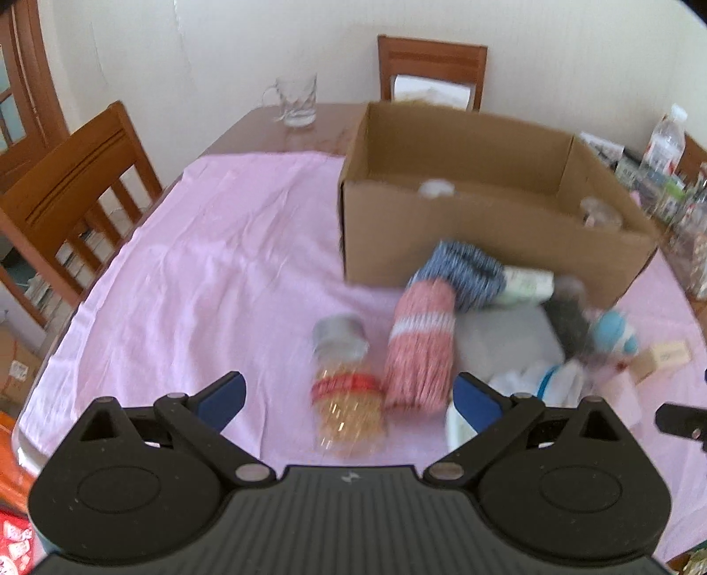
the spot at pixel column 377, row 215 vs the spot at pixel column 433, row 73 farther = the spot at pixel column 433, row 73
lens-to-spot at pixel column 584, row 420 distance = 7 centimeters
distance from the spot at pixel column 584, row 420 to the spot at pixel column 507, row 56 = 130 centimeters
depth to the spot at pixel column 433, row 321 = 20 centimeters
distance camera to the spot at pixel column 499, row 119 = 34 centimeters
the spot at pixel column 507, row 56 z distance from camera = 85 centimeters
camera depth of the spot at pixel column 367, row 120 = 36 centimeters
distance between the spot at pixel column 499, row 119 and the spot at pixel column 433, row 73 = 82 centimeters
